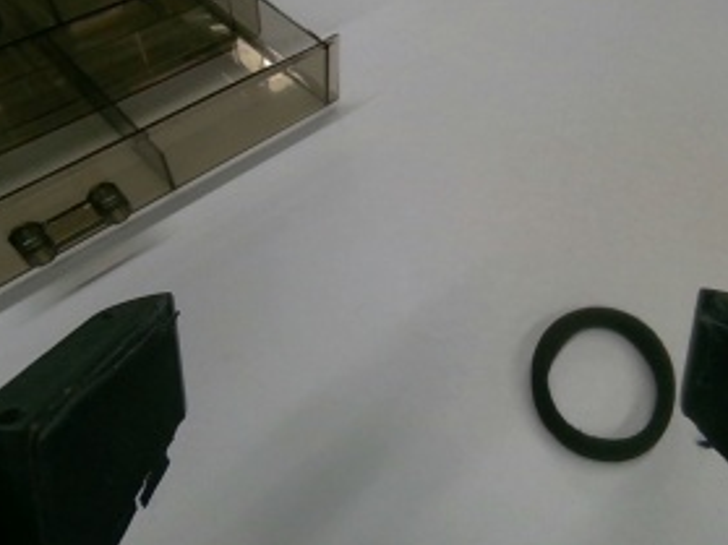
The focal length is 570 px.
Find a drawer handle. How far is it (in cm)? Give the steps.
Position in the image: (45, 238)
Endpoints: (18, 252), (120, 195)
Size in the image = √((120 - 18)² + (252 - 195)²) = 117 px
True size ≈ 3.3 cm
Depth = focal length × true size / size in the image = 570 × 3.3 / 117 = 16.1 cm
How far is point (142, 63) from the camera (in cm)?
23.0
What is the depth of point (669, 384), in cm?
17.5
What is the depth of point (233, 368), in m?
0.171
